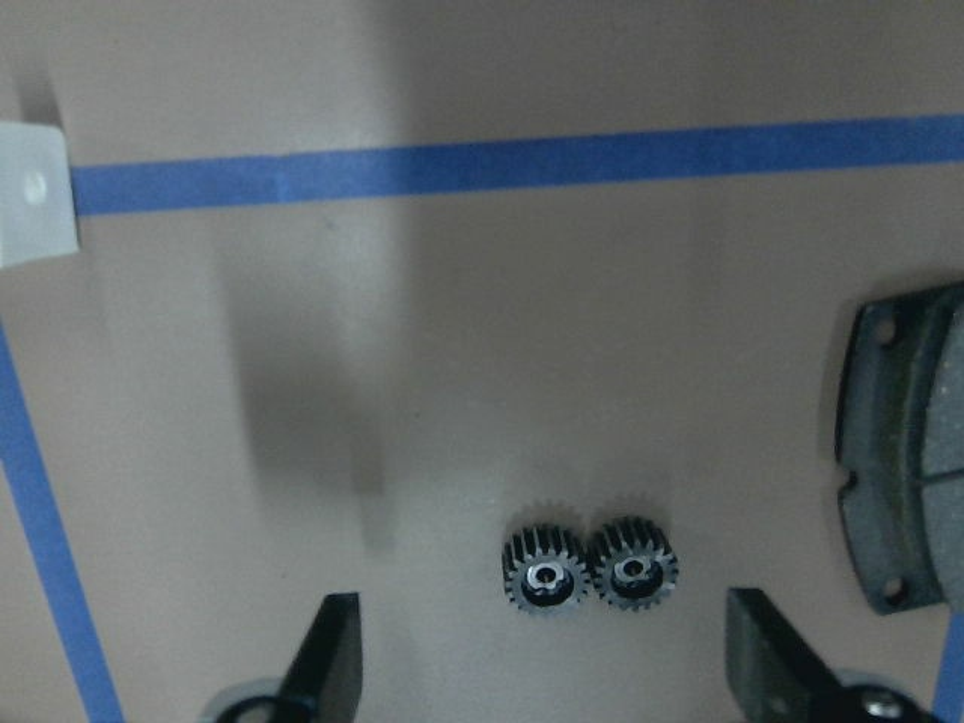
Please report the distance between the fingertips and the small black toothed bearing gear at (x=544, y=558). 18 millimeters
